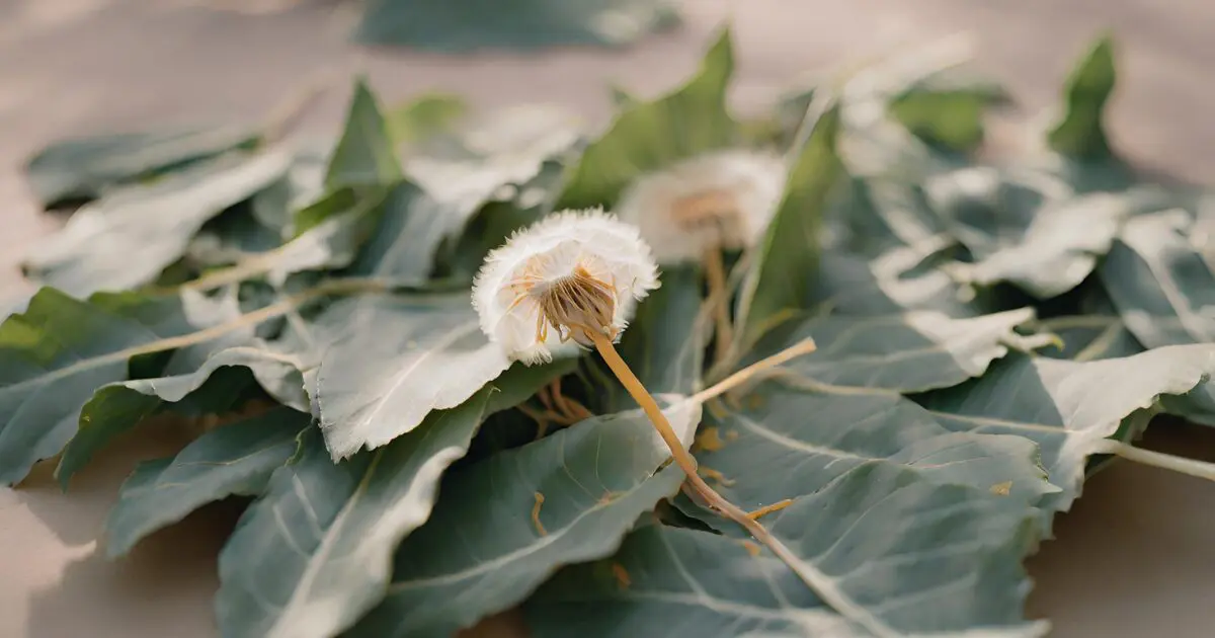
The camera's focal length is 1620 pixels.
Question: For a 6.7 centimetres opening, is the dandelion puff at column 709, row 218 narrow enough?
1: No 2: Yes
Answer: 2

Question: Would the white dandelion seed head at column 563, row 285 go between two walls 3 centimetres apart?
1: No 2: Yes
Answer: 1

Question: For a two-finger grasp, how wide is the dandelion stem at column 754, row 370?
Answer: 0.3 centimetres

